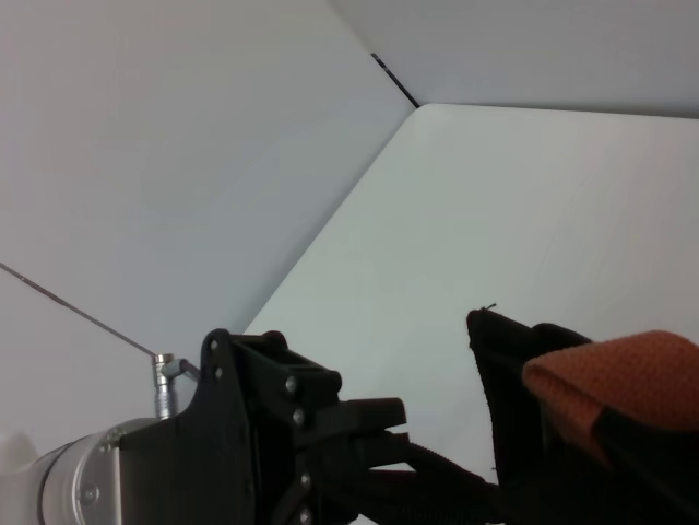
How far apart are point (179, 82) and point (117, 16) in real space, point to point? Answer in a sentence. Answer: My estimate is 7.5 centimetres.
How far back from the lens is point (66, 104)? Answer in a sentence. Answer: The camera is 57.6 centimetres from point (66, 104).
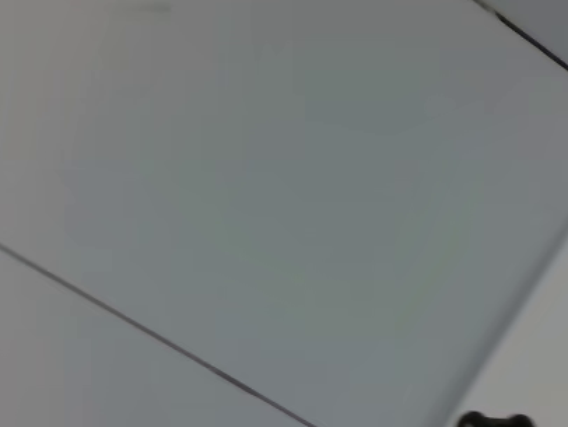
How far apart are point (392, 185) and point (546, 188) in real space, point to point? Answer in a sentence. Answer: My estimate is 14.8 centimetres.
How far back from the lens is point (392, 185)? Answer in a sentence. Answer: The camera is 73.6 centimetres from point (392, 185).
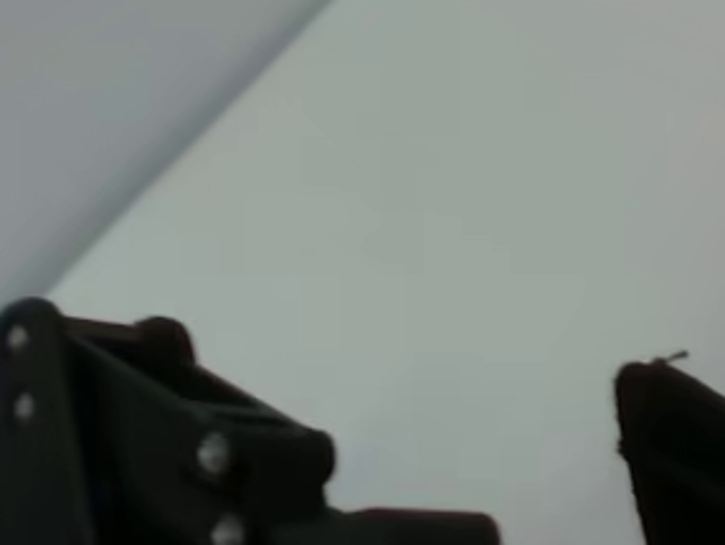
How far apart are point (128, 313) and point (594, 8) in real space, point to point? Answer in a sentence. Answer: My estimate is 24.0 centimetres.
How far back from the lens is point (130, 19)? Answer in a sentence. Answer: The camera is 69.6 centimetres from point (130, 19).
